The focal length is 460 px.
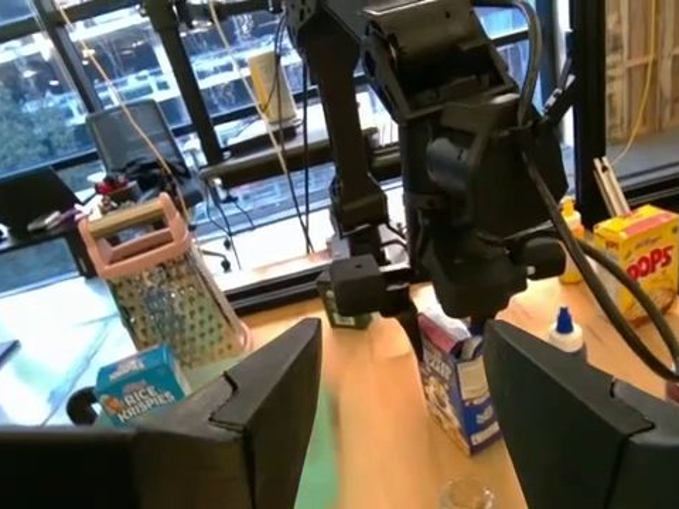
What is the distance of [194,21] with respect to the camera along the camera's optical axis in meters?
1.077

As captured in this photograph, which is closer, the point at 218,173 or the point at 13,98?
the point at 218,173

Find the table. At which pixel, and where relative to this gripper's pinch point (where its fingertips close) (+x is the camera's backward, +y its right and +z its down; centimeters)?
(401,460), offset (-32.7, 4.5, 17.8)

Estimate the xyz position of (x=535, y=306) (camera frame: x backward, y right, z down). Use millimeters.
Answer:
(-583, 255, 67)

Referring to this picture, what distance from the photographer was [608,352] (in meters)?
0.479

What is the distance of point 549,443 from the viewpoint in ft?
0.242

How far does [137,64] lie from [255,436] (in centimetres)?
349.7

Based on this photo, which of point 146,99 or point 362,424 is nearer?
point 362,424

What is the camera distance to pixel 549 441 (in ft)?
0.242

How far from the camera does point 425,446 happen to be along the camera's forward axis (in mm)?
441

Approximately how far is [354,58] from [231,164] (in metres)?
0.676

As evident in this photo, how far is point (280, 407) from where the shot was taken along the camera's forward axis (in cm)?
7.2

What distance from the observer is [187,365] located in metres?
0.618

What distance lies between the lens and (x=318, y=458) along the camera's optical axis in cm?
46.3

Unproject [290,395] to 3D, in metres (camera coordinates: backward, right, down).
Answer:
(-0.077, -0.008, 0.024)

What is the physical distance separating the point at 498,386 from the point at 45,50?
3.741 m

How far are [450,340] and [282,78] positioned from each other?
1.179m

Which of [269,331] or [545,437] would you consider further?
[269,331]
